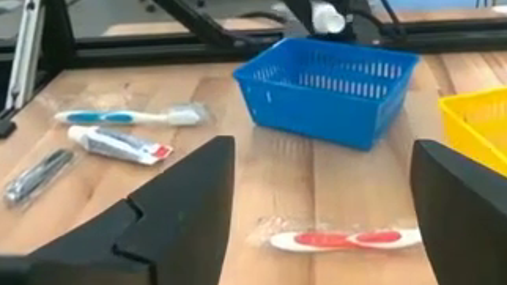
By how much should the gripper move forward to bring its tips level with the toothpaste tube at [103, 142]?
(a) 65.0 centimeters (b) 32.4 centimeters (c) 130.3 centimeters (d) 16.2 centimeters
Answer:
b
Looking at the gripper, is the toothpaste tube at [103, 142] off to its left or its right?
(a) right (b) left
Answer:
b
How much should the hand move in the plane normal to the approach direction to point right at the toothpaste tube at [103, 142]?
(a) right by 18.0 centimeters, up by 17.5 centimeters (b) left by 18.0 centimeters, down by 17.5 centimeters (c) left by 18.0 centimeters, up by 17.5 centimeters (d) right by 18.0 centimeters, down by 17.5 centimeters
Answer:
b
